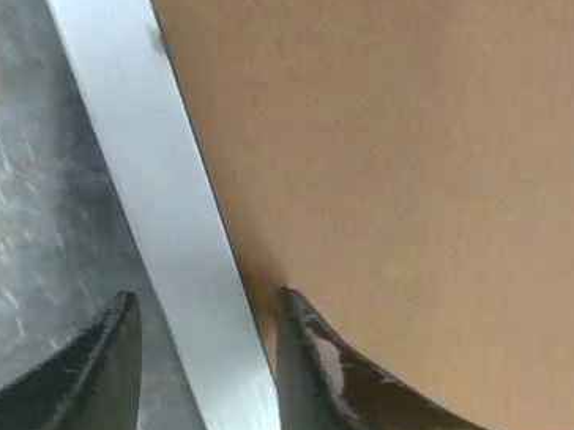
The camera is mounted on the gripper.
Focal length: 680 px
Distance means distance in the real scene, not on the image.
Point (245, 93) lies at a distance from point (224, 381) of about 7 cm.
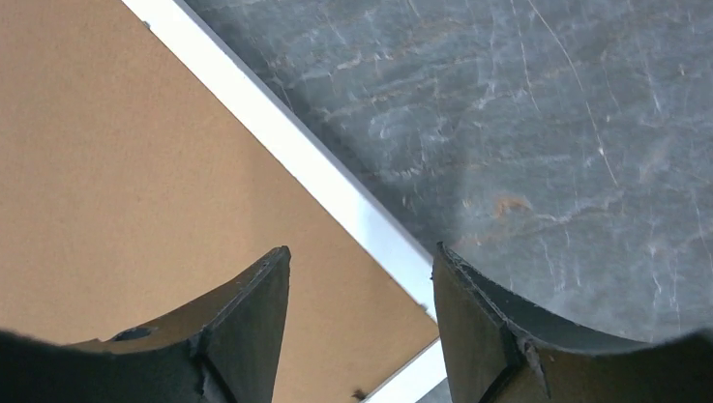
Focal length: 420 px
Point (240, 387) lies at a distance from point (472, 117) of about 17 cm.
